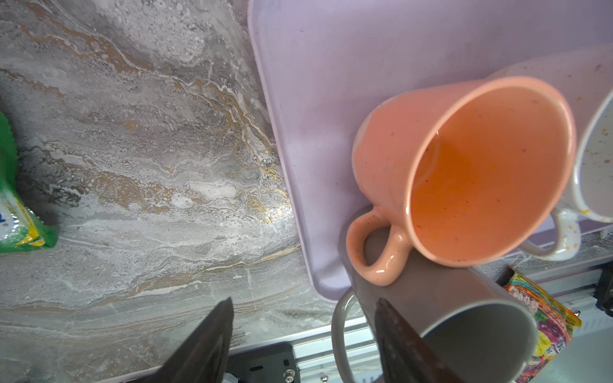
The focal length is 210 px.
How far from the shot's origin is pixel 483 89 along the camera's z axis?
90mm

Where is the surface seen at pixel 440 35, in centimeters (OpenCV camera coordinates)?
(10.7, -11.2, 16.8)

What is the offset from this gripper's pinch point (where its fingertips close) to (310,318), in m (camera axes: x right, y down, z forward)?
(0.007, 0.090, 0.152)

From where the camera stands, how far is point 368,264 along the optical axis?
0.148 m

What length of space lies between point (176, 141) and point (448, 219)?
0.693ft

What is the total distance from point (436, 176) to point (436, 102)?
10.2cm

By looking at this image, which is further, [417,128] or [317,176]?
[317,176]

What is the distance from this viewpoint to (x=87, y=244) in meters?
0.189

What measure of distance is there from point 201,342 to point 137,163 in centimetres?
16.0

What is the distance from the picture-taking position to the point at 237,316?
0.234 m

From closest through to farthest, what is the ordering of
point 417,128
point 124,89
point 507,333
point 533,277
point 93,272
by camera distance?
point 417,128
point 507,333
point 124,89
point 93,272
point 533,277

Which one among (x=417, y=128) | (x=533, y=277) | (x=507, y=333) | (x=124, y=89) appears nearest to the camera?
(x=417, y=128)

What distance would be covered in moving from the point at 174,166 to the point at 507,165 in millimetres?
236

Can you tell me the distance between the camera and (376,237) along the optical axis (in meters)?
0.161

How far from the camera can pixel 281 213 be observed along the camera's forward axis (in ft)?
0.664

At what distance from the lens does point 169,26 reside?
5.85 inches

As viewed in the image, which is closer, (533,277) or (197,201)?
(197,201)

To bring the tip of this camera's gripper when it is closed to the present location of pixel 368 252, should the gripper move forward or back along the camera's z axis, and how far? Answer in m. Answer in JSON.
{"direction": "forward", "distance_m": 0.060}

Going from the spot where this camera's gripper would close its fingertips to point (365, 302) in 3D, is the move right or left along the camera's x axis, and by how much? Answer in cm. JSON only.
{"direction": "right", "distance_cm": 4.2}

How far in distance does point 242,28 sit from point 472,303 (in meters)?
0.207

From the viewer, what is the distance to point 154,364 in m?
0.241

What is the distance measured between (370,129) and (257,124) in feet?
0.292

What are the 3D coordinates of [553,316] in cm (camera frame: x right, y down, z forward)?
(29.6, 14.2, 25.5)

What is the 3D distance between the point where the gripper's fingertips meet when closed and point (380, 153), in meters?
0.086

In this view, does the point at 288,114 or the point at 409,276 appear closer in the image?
the point at 409,276

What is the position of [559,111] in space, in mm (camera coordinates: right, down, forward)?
(117, -33, 98)

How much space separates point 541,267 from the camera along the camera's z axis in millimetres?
266
